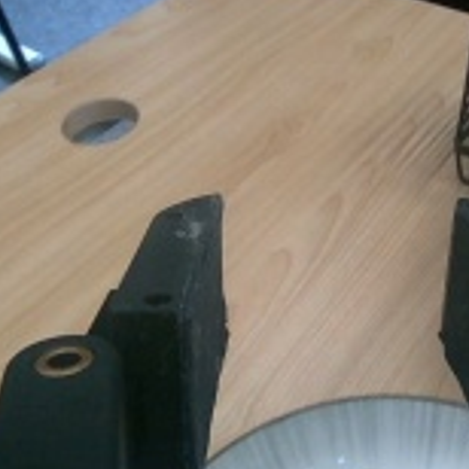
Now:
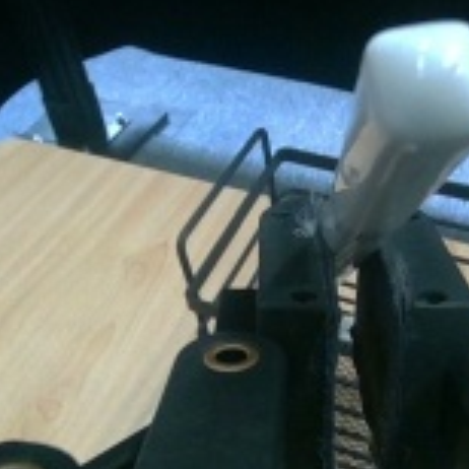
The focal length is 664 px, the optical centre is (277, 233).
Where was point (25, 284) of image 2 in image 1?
[270, 49]
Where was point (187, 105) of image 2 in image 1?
hidden
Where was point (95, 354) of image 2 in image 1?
[330, 99]
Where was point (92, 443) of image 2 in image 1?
[329, 150]
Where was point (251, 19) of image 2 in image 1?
out of view
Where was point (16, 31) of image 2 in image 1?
out of view
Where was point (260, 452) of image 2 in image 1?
on the gripper
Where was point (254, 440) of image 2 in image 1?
on the gripper
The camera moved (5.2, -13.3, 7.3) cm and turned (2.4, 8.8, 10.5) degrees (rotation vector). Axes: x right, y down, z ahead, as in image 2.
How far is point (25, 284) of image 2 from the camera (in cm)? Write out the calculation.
Match in image 1: (270, 49)
Lens distortion: small
With the camera's turn undone = (270, 49) rotated by (-2.4, -8.8, -10.5) degrees = (137, 89)
Shift in y = 89 − 284 = -195 px
Pixels from centre = 89 − 233 = -144 px
Depth = (focal length × move down − pixels from centre × move ahead) / shift = (664 × (-13.3) − (-144) × 7.3) / (-195) = (-8831.2 − (-1051.2)) / (-195) = -7780 / (-195) = 39.9 cm
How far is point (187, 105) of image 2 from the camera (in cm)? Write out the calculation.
Match in image 1: hidden, so can't triangulate
Estimated depth ≈ 163.1 cm
